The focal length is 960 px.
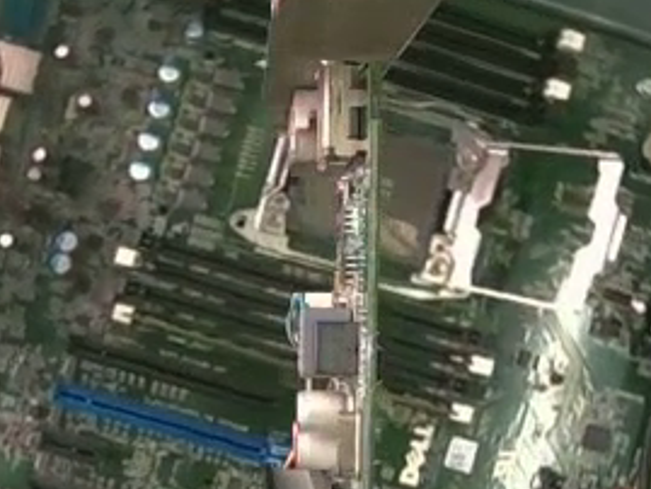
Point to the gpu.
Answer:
[332, 405]

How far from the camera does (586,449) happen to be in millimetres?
397

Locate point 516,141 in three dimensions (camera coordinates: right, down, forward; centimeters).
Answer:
(7.8, -4.1, 40.4)

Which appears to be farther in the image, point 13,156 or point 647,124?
point 647,124

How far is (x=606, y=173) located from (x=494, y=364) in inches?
3.55

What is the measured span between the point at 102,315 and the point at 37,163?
0.222 ft

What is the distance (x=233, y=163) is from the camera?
39.6 cm

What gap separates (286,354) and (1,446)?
12.4 centimetres

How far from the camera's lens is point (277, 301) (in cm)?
39.2

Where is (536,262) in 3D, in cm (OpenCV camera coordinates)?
(8.7, 0.8, 40.3)

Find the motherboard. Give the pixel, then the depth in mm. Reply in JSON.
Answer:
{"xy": [127, 306], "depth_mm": 384}

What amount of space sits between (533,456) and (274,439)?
109 mm

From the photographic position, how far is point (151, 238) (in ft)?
1.25

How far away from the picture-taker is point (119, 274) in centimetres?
38.7

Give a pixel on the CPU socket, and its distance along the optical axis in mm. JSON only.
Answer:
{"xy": [465, 214], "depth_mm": 394}

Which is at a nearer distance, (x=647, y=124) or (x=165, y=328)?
(x=165, y=328)

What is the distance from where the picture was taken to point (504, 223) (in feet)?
1.32

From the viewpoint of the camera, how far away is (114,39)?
0.40m

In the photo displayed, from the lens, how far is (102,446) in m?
0.38
